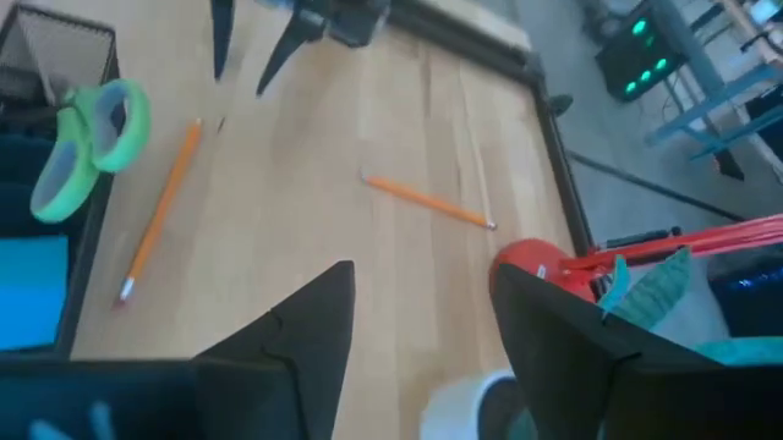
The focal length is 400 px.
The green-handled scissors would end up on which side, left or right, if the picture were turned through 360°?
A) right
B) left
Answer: B)
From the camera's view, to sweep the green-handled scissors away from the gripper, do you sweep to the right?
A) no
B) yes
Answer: A)
